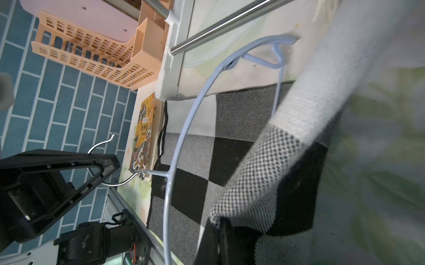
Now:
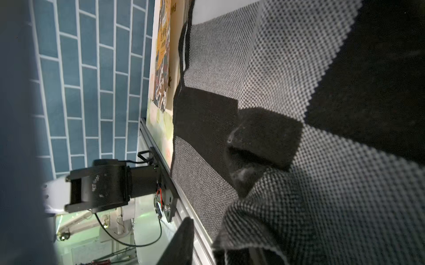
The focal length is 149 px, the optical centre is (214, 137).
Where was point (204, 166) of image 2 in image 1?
[174, 211]
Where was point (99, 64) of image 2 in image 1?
[80, 142]
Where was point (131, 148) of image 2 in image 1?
[95, 216]
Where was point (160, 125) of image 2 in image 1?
[134, 189]
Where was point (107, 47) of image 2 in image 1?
[90, 129]
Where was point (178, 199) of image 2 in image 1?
[152, 247]
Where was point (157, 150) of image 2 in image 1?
[130, 211]
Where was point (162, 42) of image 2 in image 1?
[142, 132]
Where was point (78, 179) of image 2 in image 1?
[66, 241]
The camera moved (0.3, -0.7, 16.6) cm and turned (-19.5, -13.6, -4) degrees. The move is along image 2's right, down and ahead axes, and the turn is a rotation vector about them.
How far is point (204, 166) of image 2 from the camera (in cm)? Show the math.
In image 1: (174, 211)
Lens distortion: small, but non-square pixels can throw off triangulation
Depth: about 18.6 cm
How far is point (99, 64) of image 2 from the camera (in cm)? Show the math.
In image 1: (80, 142)
Lens distortion: small, but non-square pixels can throw off triangulation
Depth: about 45.6 cm
